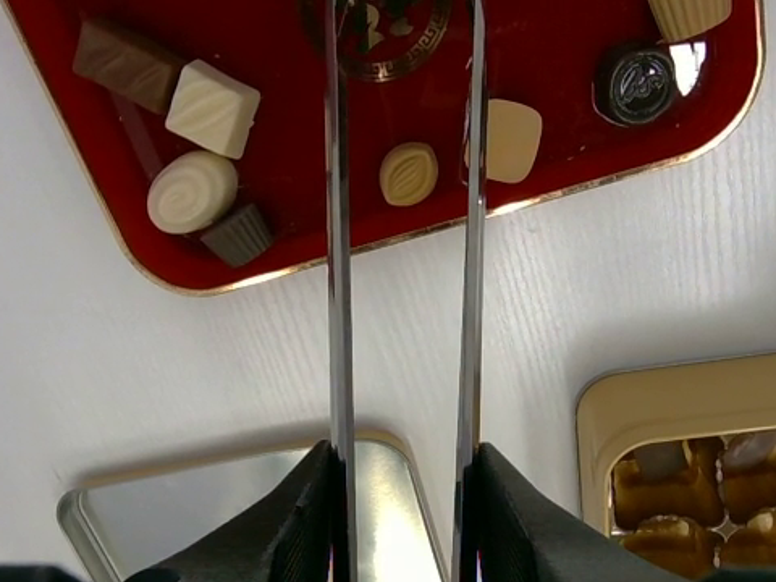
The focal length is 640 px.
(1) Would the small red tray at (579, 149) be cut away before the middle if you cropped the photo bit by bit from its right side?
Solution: yes
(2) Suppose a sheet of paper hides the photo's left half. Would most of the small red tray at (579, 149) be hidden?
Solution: no
